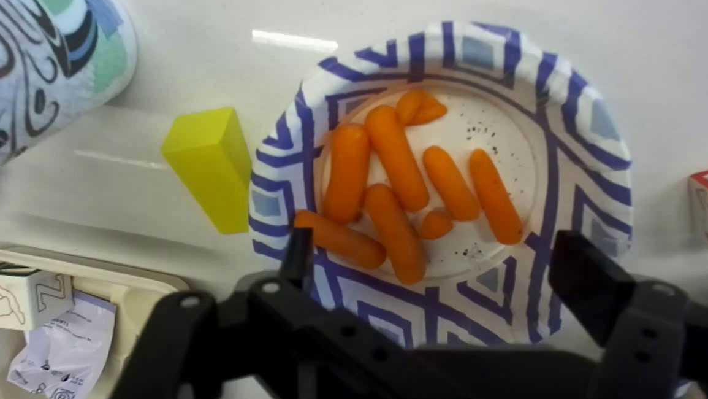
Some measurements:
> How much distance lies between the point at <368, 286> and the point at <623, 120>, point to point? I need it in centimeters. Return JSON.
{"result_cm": 13.4}
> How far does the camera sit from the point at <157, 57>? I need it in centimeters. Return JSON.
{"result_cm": 20.1}
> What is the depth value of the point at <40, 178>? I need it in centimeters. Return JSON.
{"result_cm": 23.6}
